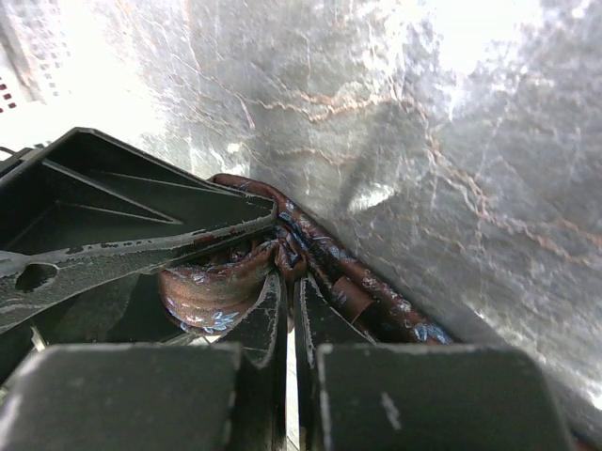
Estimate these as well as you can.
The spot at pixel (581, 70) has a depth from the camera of 6 cm.
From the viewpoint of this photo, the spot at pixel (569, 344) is 9 cm away.
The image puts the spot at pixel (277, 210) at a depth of 14 cm.
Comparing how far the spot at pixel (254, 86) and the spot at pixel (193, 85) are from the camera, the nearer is the spot at pixel (254, 86).
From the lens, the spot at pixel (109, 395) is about 3 cm away.
